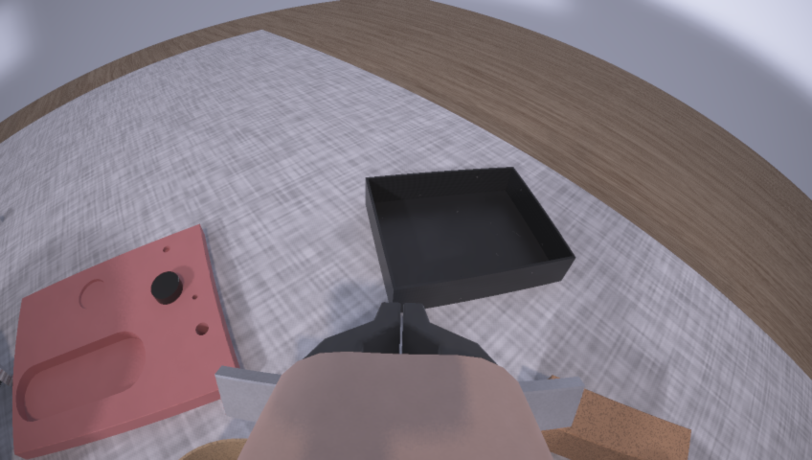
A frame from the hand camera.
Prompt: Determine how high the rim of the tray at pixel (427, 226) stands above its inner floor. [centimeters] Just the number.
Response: 2.8

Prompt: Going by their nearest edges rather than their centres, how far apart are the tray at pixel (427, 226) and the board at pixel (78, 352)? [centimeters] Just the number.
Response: 11.2

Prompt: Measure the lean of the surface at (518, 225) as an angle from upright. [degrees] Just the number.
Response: 90

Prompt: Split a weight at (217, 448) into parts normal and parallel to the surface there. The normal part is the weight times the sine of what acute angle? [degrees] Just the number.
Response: 4

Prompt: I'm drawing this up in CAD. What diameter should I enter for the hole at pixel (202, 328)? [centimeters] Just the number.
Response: 1.0

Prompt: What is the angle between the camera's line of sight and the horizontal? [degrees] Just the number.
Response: 46

